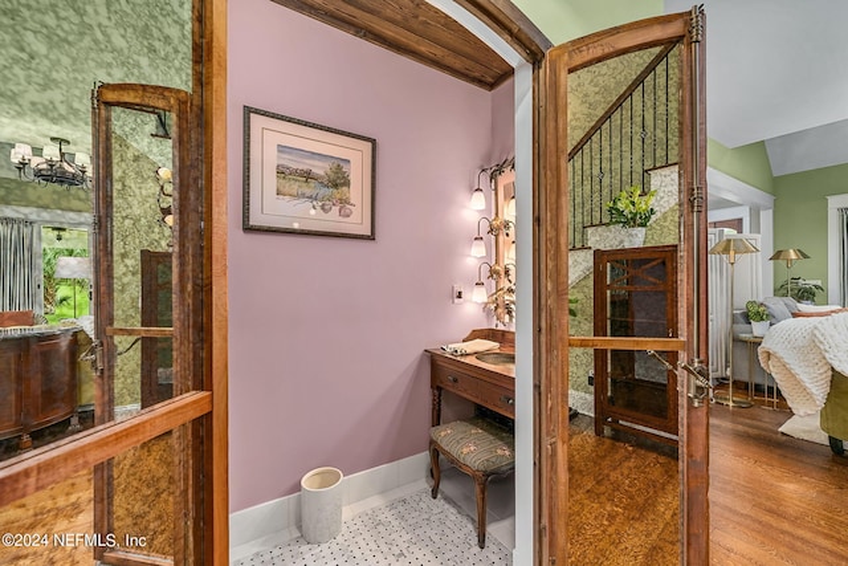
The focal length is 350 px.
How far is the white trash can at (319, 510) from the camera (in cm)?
175.1
